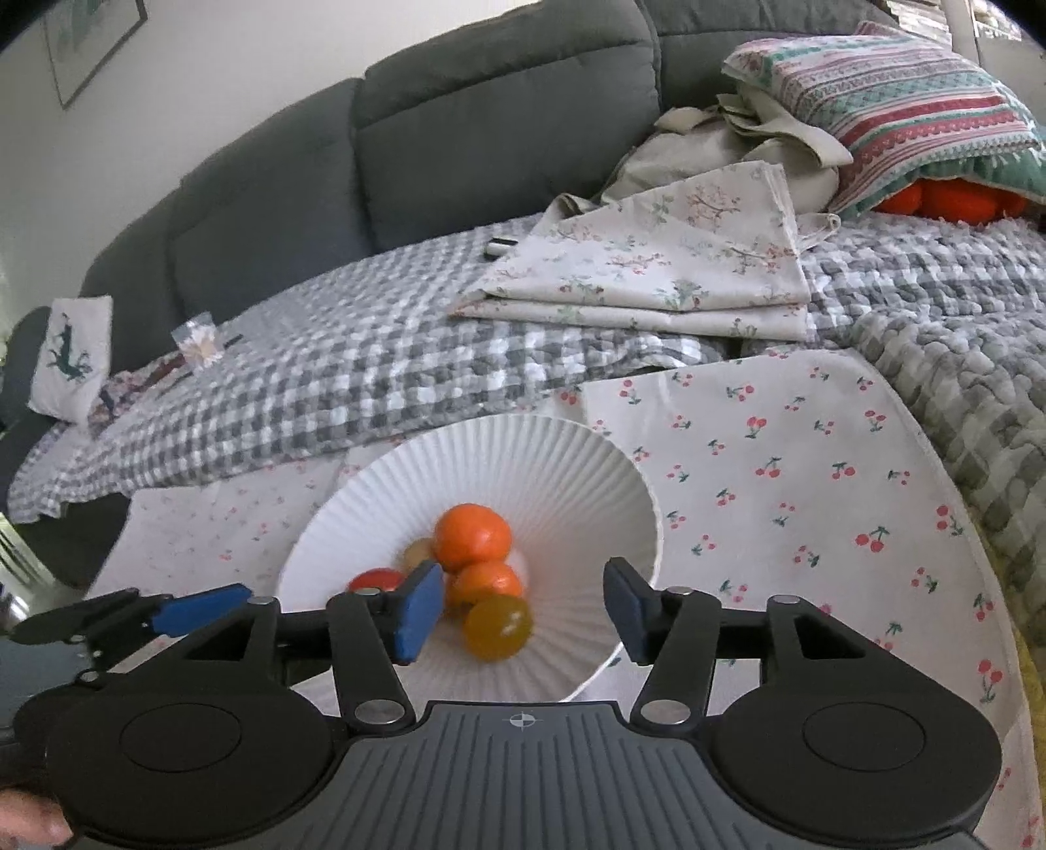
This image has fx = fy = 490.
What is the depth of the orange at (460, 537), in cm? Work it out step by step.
Real size ≈ 4.1 cm
Opposite edges: (434, 544), (508, 525)
Apparent size = √((508 − 434)² + (544 − 525)²) = 76 px
Depth = focal length × real size / apparent size = 490 × 4.1 / 76 = 26.4 cm
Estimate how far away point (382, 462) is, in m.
0.321
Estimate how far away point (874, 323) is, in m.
0.272
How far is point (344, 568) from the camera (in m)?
0.277
